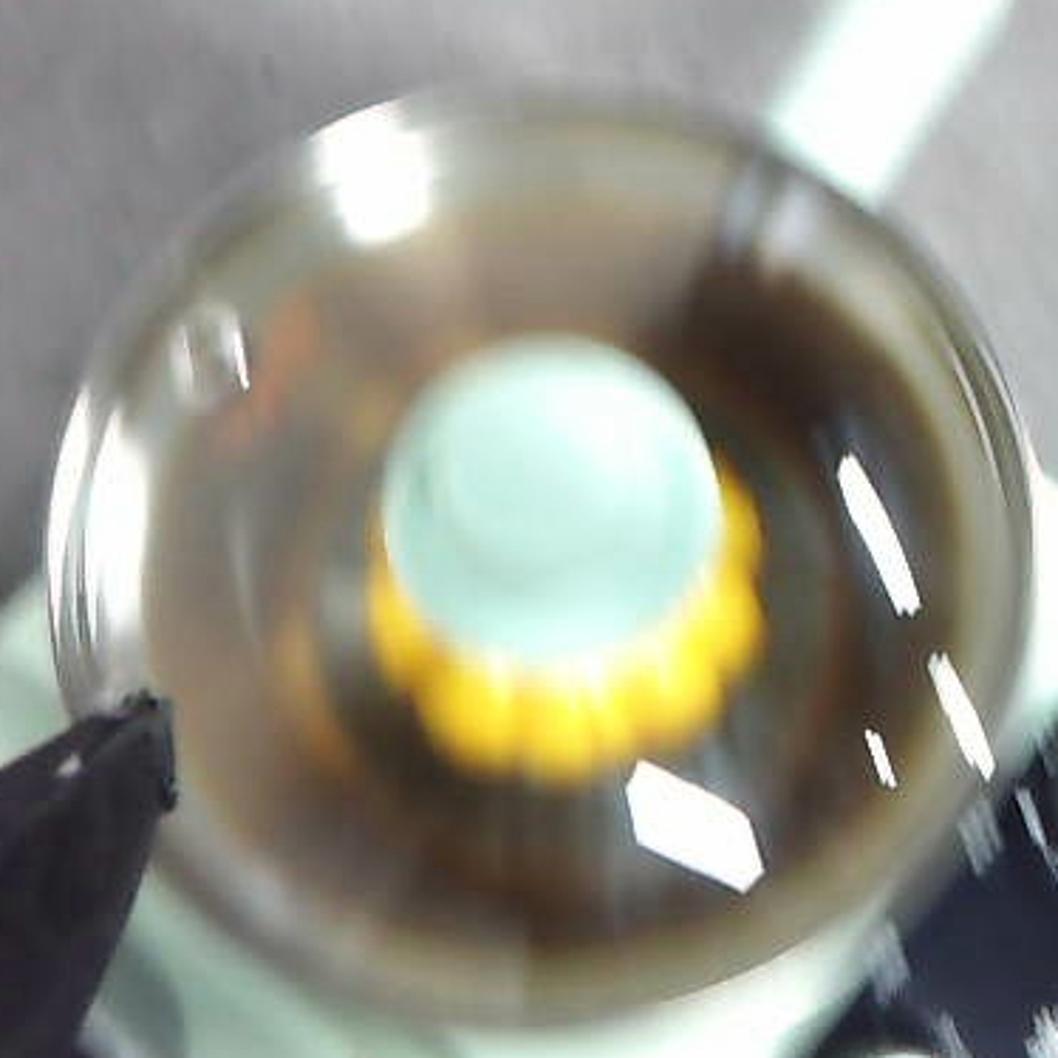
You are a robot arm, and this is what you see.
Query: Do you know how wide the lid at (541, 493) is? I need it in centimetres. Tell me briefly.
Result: The real-world width of the lid at (541, 493) is close to 16 cm.
